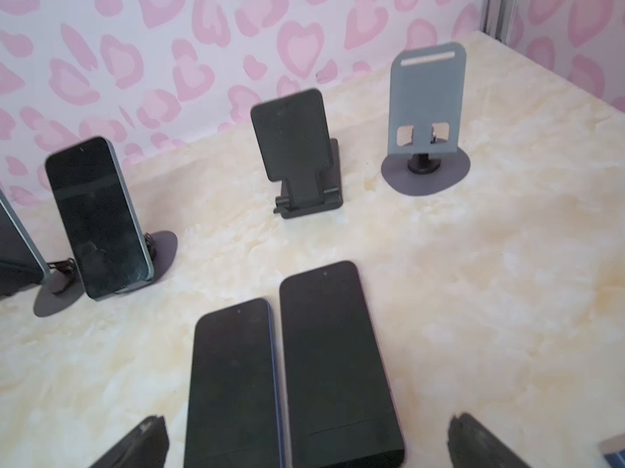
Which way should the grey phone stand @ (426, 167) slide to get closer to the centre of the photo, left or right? left
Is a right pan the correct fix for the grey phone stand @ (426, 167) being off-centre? yes
